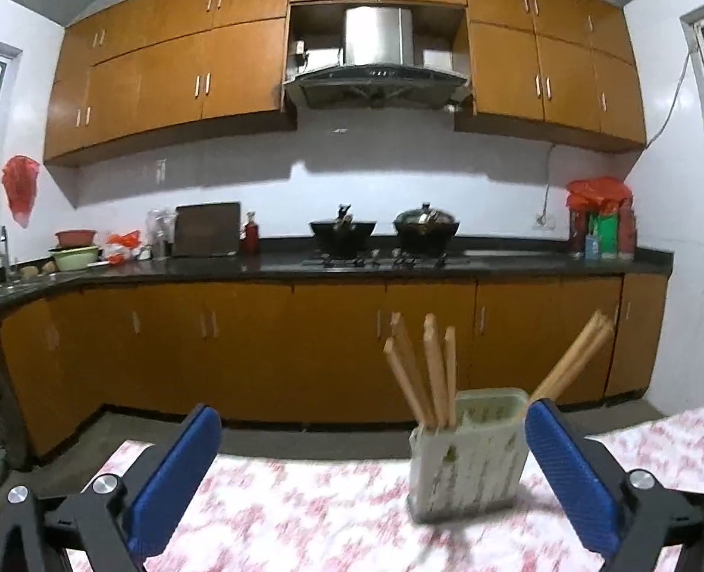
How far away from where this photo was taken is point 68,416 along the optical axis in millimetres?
1327

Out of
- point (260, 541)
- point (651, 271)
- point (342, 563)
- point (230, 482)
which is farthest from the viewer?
point (651, 271)

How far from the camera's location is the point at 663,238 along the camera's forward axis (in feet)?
4.867

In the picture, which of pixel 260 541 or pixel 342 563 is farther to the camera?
pixel 260 541

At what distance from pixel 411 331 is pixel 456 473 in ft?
3.897

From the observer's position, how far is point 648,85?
136.8 centimetres

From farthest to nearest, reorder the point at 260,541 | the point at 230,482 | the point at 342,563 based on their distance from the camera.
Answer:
the point at 230,482, the point at 260,541, the point at 342,563

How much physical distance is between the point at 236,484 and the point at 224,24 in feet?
6.569

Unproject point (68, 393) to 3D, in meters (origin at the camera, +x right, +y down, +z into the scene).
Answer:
(-1.414, 0.511, 1.354)

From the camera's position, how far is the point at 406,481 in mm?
438

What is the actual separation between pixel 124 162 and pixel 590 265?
109.82 inches

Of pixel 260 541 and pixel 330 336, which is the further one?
pixel 330 336

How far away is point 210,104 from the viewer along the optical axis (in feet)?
5.104

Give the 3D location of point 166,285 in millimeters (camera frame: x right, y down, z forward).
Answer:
(-831, -7, 1503)

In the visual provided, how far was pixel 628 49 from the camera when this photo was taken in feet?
4.602

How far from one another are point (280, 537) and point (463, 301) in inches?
51.08

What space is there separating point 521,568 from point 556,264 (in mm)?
1548

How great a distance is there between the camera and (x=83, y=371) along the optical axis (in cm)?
149.1

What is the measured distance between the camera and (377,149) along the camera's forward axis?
1.946 m

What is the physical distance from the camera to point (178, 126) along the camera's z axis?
1.616m

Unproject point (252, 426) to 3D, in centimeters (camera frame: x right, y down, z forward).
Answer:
(-49.8, 68.1, 166.7)

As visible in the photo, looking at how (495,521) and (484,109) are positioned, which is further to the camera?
(484,109)

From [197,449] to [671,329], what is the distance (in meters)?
2.207
